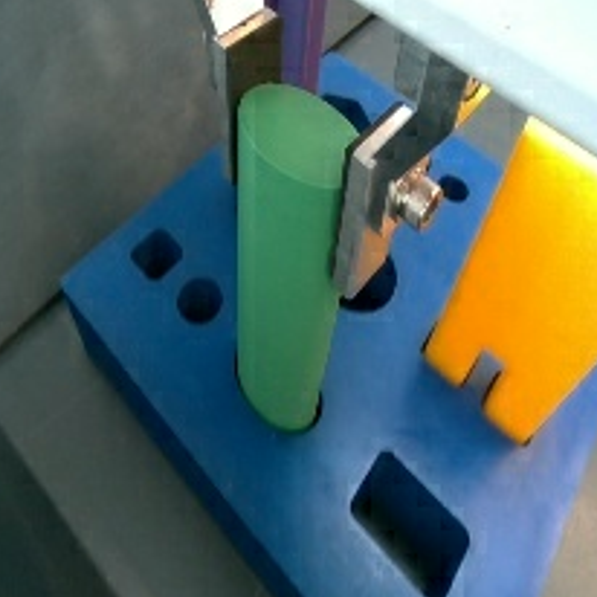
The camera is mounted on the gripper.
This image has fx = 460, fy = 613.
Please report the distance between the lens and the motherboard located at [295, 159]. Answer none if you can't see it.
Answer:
none
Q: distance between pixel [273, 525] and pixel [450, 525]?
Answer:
About 75 millimetres, straight-line.
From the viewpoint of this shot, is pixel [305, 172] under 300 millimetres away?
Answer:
yep
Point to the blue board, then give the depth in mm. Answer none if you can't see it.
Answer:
[227, 436], 195 millimetres
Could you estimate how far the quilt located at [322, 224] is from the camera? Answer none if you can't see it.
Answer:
none
